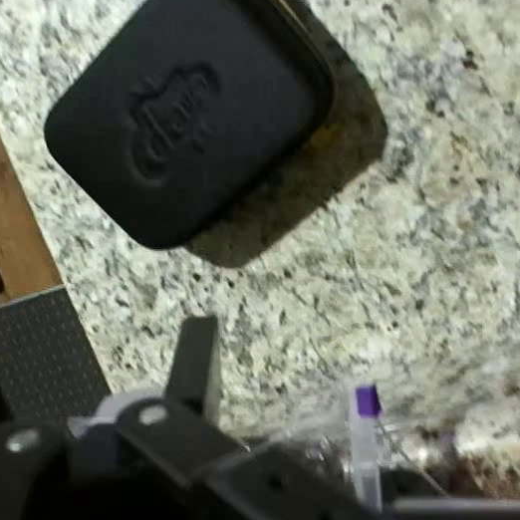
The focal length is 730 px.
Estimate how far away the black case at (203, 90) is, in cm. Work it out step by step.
Physical size: about 15.3 cm
Opposite edges: (95, 199), (288, 6)
Apparent size = sqrt((288 - 95)^2 + (199 - 6)^2) = 273 px
Distance = focal length * physical size / apparent size = 730 * 15.3 / 273 = 40.9 cm
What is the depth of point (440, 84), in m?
0.377
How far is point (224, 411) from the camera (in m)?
0.452
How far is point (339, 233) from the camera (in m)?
0.420
